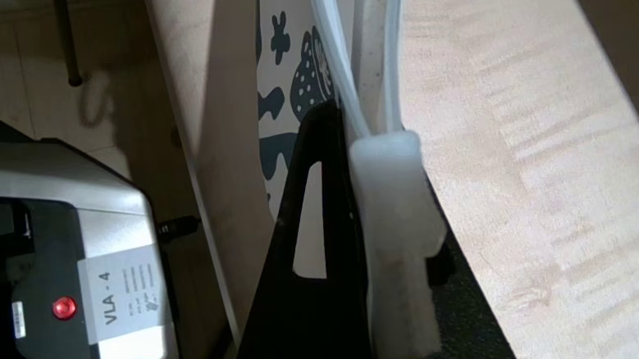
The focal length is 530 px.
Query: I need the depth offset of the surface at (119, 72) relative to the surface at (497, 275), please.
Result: About 77.2 centimetres.
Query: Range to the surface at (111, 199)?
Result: About 69.1 centimetres.
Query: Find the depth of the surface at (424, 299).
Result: About 7.7 centimetres.
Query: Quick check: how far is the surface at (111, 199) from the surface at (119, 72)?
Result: About 40.3 centimetres.
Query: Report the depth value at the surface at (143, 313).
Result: About 66.1 centimetres.
